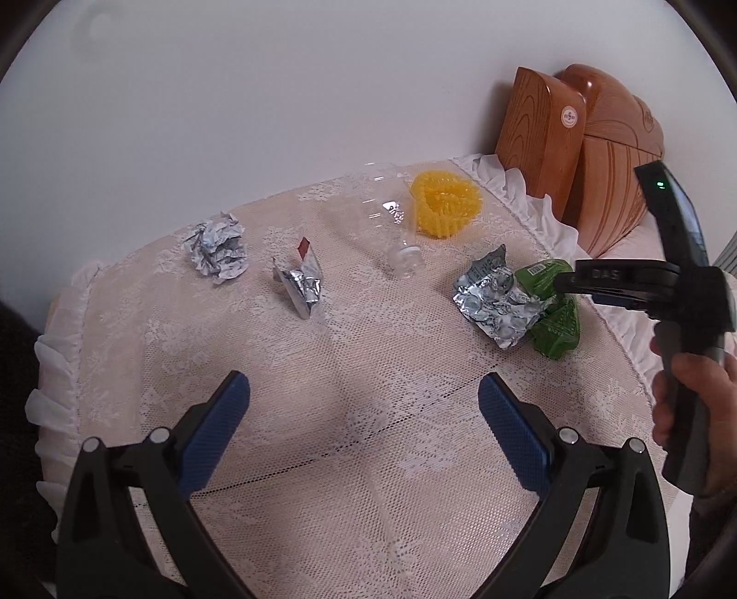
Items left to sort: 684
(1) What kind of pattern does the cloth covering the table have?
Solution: The cloth has a lacy floral pattern.
(2) I'm wondering how far the surface at 453,270 is from the surface at 605,332. Give it in cm.
Solution: Best guess: 19.0 cm.
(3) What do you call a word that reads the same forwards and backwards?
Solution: A palindrome
(4) How far away from the viewer does the surface at 468,340 sit? Give it in cm.
Solution: Around 22.3 cm.
(5) what depth is the surface at 568,140 at
Give it in cm.
Solution: Approximately 30.5 cm.
(6) Estimate how far from the lens the small foil packet at 301,280 is. Give it in cm.
Solution: The camera is 21.0 cm from the small foil packet at 301,280.
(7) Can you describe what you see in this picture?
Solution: Your two gripper fingers reach over a lace-covered table scattered with crumpled foil, wrappers, a clear plastic bottle and a yellow ring-shaped item, while a hand holds a black device at the right and carved wooden furniture stands behind.
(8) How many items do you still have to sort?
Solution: I have 684 items left to sort.
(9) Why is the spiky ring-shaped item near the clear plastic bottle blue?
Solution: It isn't blue; the spiky ring-shaped item is yellow.
